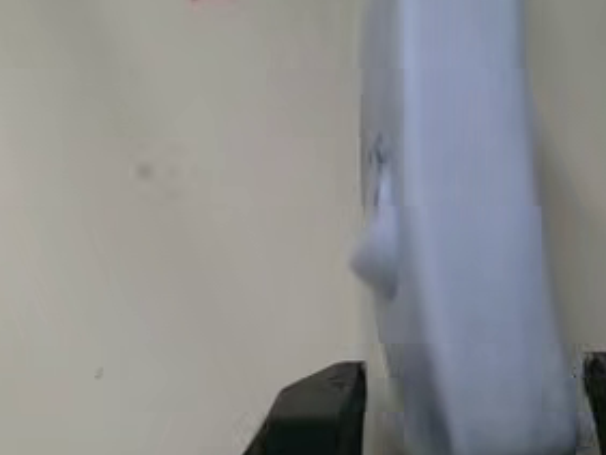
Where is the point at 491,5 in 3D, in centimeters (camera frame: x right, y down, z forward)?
(1.9, -2.2, 8.7)

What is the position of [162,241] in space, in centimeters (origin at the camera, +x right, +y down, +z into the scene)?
(-2.0, 0.2, 12.3)

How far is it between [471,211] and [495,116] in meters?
0.012

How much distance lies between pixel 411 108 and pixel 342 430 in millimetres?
34

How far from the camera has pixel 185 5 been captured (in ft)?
0.460

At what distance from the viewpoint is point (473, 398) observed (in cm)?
7.9

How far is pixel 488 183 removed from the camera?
0.281ft

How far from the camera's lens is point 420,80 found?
0.088 metres

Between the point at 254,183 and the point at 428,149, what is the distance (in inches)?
1.72

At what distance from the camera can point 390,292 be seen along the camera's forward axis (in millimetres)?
85

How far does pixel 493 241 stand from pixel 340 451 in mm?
25

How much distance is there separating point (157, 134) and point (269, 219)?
23mm

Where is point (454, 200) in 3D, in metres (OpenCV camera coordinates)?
(0.015, -0.003, 0.084)

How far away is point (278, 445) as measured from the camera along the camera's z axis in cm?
7.3

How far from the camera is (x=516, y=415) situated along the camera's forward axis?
0.079 m

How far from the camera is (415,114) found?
8.7 centimetres

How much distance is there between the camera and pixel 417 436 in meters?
0.084

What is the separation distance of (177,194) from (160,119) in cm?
1.3
